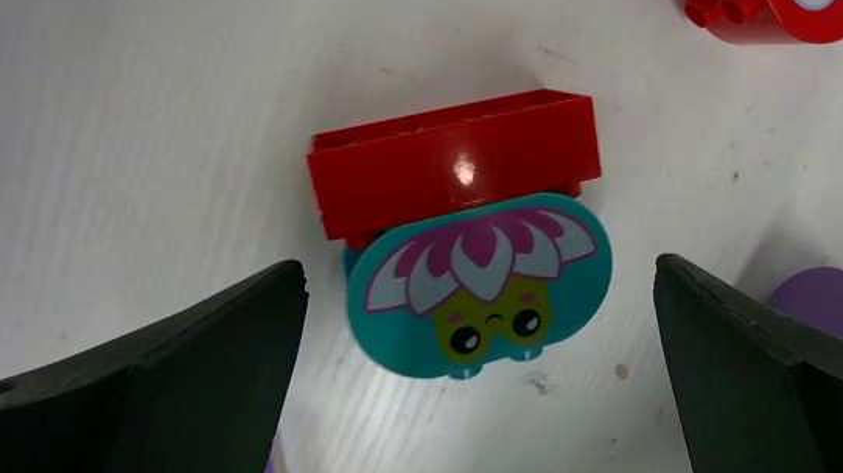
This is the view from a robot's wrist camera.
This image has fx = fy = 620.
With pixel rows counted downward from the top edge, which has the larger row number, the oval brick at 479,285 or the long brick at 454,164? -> The oval brick
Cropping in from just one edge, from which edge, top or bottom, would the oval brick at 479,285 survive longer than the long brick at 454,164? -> Top
